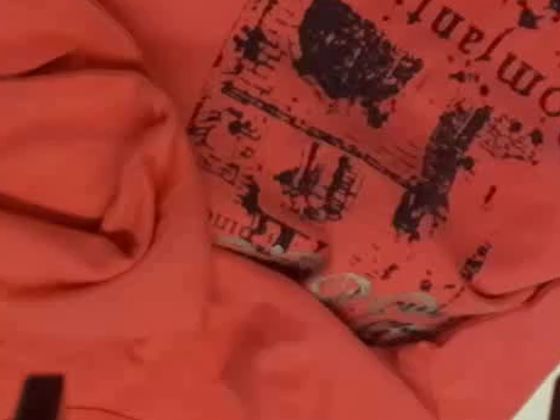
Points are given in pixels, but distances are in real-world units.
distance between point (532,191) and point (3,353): 236 mm
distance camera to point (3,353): 396 mm
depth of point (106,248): 340 mm
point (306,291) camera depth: 368 mm
